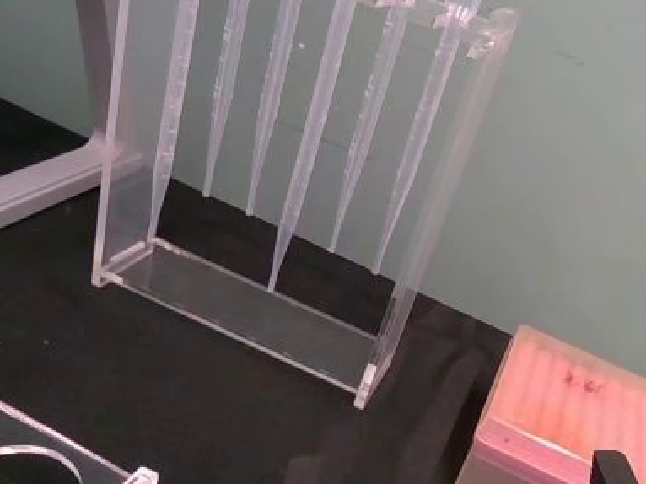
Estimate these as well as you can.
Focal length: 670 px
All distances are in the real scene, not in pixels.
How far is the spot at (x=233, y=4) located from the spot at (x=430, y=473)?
22.2 cm
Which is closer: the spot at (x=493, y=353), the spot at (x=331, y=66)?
the spot at (x=331, y=66)
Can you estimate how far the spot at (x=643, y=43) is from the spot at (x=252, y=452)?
49.8 cm
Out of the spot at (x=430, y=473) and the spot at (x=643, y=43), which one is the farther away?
the spot at (x=643, y=43)
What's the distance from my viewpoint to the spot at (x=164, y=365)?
31.7 cm
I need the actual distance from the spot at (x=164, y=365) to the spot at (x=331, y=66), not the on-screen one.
15.6 cm
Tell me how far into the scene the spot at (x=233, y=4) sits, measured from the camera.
29.0 cm
